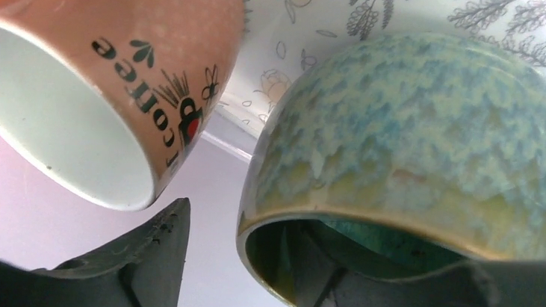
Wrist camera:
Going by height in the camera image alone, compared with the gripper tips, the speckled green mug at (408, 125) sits higher.
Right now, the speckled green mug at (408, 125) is 9.0 centimeters from the gripper tips.
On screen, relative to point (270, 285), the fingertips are higher.
